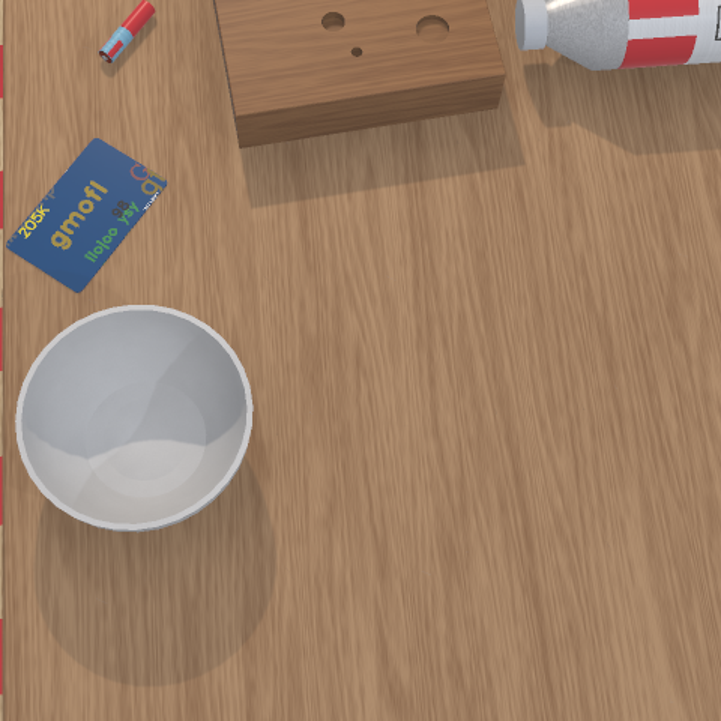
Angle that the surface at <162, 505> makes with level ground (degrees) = 46
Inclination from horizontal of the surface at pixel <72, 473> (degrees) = 48
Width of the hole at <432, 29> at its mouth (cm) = 2
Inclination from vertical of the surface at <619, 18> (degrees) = 54
